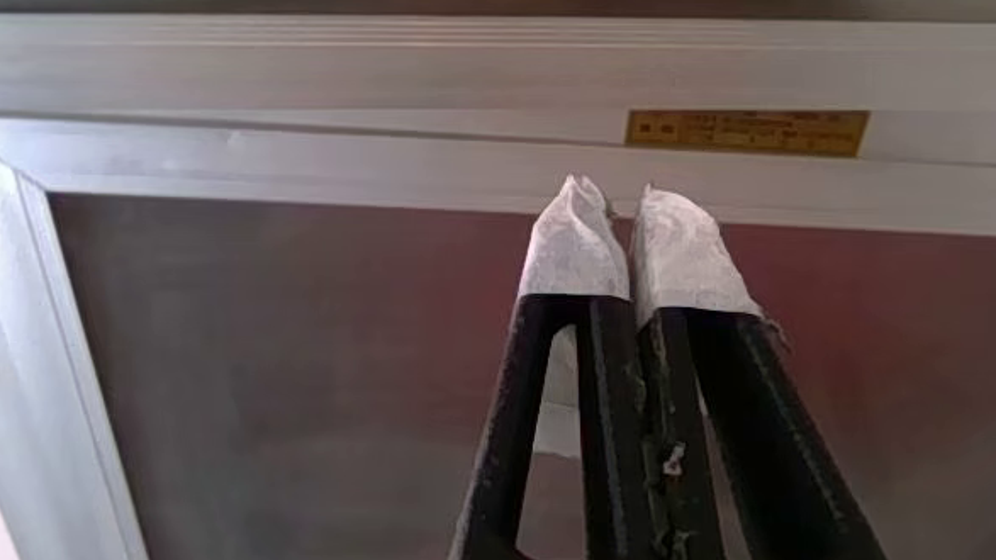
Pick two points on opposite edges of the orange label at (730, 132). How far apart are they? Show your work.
Actual size ≈ 8.7 cm
Edge pixels: (625, 130), (864, 135)
Apparent size = √((864 − 625)² + (135 − 130)²) = 239 px
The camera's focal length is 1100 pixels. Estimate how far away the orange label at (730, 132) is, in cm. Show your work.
Distance = focal length × actual size / apparent size = 1100 × 8.7 / 239 = 40.0 cm
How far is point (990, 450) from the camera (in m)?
0.516
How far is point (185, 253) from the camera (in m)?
0.441
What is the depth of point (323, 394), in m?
0.492
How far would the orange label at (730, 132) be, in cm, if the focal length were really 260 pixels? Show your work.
Distance = focal length × actual size / apparent size = 260 × 8.7 / 239 = 9.5 cm
